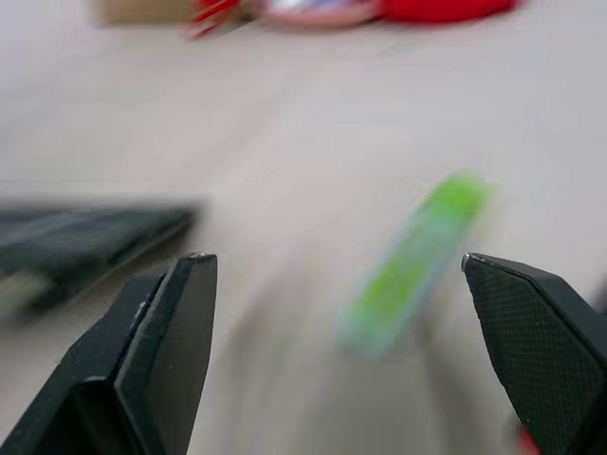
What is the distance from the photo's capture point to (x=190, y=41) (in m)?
0.440

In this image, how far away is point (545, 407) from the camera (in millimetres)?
67

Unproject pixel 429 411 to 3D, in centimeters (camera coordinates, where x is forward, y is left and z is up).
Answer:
(11.0, -3.9, -5.5)

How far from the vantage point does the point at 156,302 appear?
67 millimetres

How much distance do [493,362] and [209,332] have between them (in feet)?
0.222

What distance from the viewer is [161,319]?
64mm

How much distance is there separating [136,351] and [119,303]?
13 mm

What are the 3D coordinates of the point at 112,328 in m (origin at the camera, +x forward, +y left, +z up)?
(0.061, 0.031, -0.017)

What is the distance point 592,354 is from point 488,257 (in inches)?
1.55

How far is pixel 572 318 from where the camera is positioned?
6.3 centimetres

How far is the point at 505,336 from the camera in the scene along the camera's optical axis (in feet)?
0.266

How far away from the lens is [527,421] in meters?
0.072

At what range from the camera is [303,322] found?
5.71 inches

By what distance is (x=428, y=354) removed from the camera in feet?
0.417

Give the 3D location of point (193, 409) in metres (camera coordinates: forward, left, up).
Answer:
(0.074, 0.021, -0.036)
